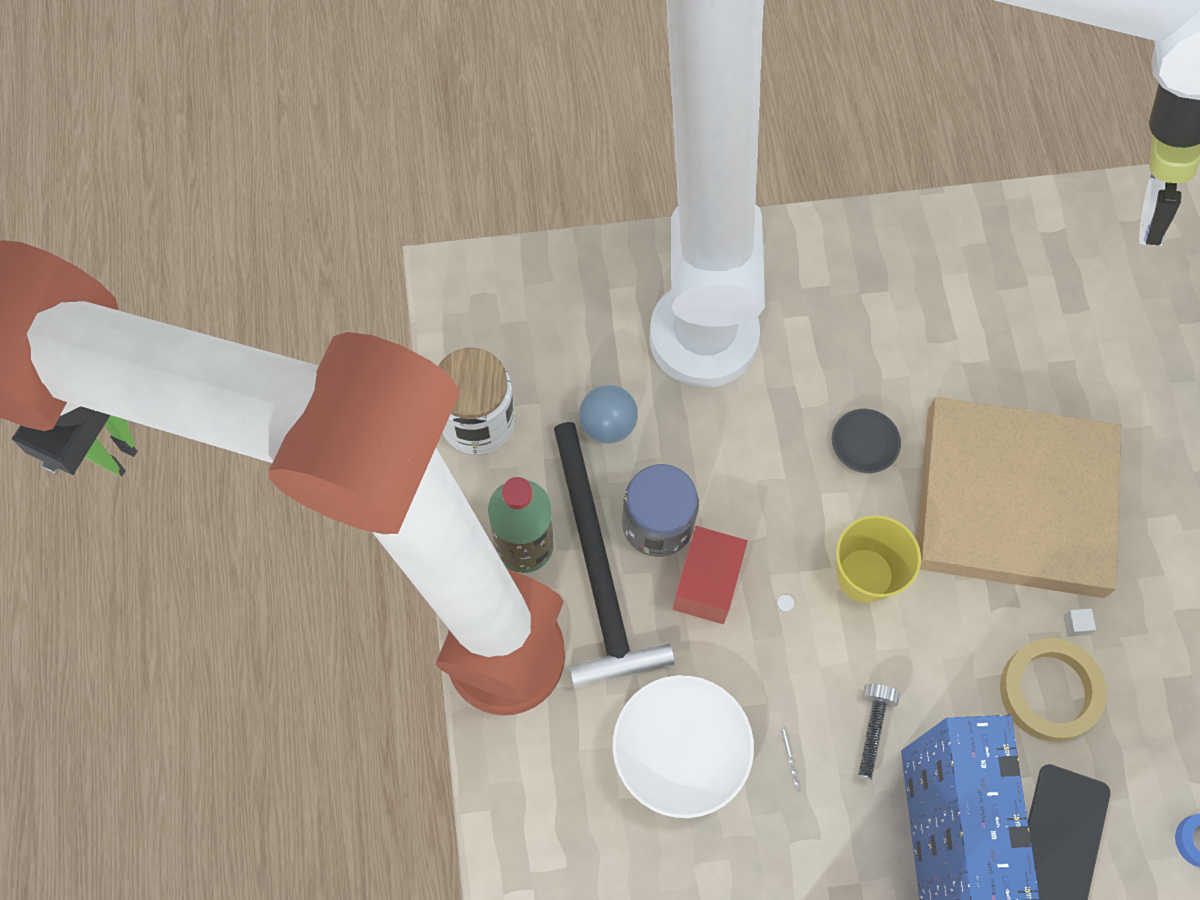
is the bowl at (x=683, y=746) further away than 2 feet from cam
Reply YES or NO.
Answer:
YES.
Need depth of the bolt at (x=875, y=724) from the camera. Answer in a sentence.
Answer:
The distance between the lens and the bolt at (x=875, y=724) is 4.8 feet.
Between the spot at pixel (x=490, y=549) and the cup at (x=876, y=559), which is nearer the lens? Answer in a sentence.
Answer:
The nearer to the camera, of the cup at (x=876, y=559) and the spot at pixel (x=490, y=549), is the spot at pixel (x=490, y=549).
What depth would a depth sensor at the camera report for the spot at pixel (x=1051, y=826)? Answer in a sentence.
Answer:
Seen from the camera, the spot at pixel (x=1051, y=826) lies at a depth of 4.8 feet.
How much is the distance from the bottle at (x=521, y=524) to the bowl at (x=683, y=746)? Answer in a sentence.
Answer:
In the real scene, the bottle at (x=521, y=524) and the bowl at (x=683, y=746) are separated by 1.0 feet, point to point.
